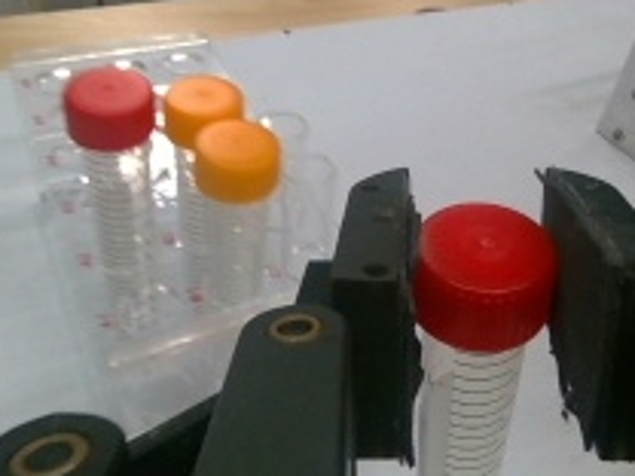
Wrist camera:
(1) How far away from the viewer does the surface at column 380, row 443 sit? Round it. Use a full sentence.
Solution: The distance from the camera to the surface at column 380, row 443 is 8 cm.
(2) The surface at column 483, row 68 to the surface at column 59, row 32, how far? Round it. Use a full sentence.
Solution: As the crow flies, the surface at column 483, row 68 to the surface at column 59, row 32 is 29 cm.
(3) camera to the surface at column 22, row 266 distance pls
Round it. Use a full sentence.
Solution: The surface at column 22, row 266 has a depth from the camera of 29 cm.
(4) Estimate how far from the lens the surface at column 129, row 65 is. Round it. Use a full sentence.
Solution: From the viewpoint of this photo, the surface at column 129, row 65 is 28 cm away.
(5) depth of the surface at column 59, row 32
Round it. Use a full sentence.
Solution: Relative to the camera, the surface at column 59, row 32 sits at a depth of 47 cm.
(6) Between the surface at column 129, row 65 and the surface at column 380, row 443, how far is it? Round it. Use a full sentence.
Solution: The actual distance between the surface at column 380, row 443 and the surface at column 129, row 65 is close to 23 cm.
